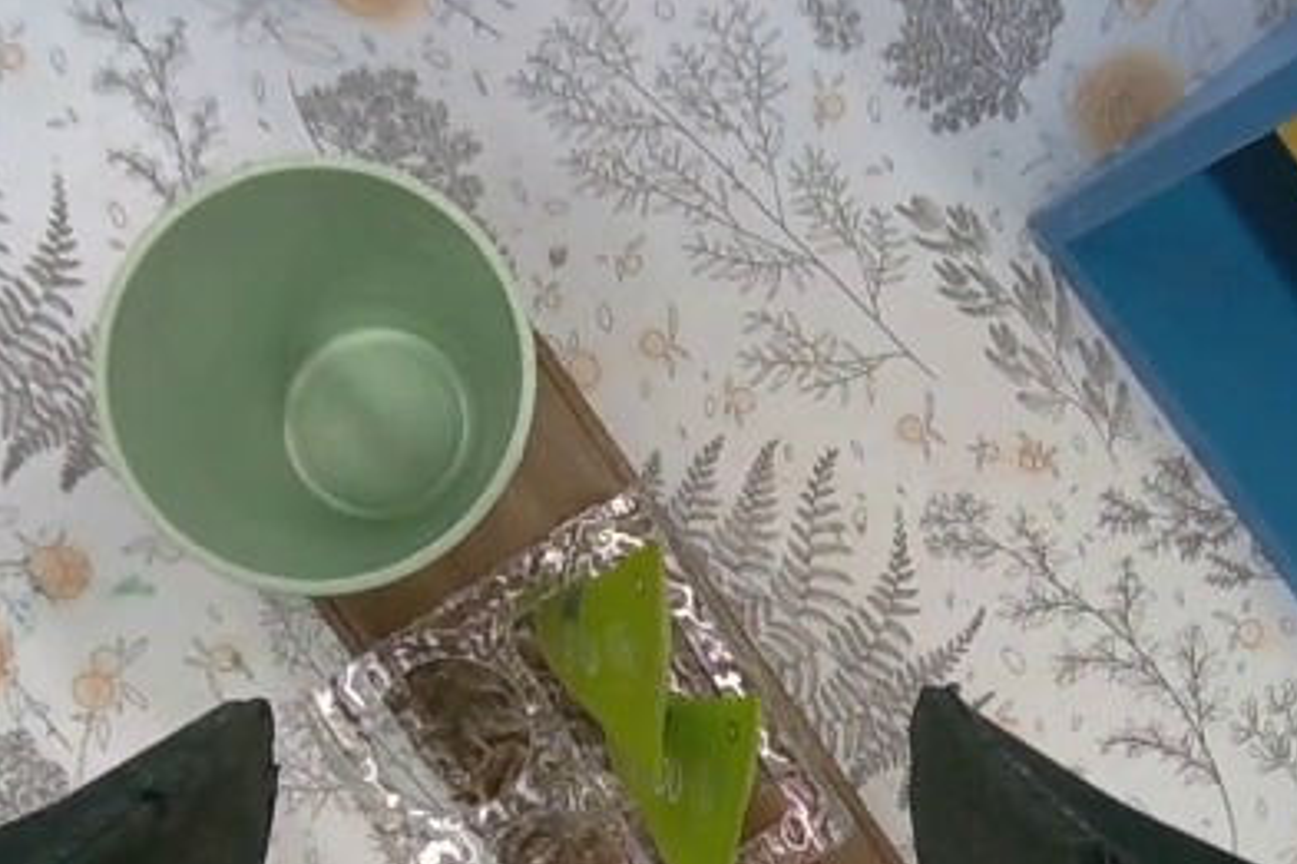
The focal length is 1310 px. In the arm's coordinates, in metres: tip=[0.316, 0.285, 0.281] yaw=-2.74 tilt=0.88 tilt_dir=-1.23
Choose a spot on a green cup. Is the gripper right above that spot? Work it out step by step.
Green cup: at (312, 339)
Spot straight below the gripper: (554, 648)
Error right in the image ≈ -0.068 m
Error up in the image ≈ 0.083 m
Image right, in the arm's axes = (cos(yaw), sin(yaw)) = (cos(-2.74), sin(-2.74)) = (-0.920, -0.391)
Image up, in the arm's axes = (-sin(yaw), cos(yaw)) = (0.391, -0.920)
Move = error right * image right + error up * image up = -0.068 * (-0.920, -0.391) + 0.083 * (0.391, -0.920) = (0.095, -0.050) m
New position = tip + move = (0.316, 0.285) + (0.095, -0.050) = (0.411, 0.235) m
Distance to move = sqrt(0.095^2 + (-0.050)^2) = 0.107 m
Lined up (within 0.02 m)? 0.107 >= 0.02, so no
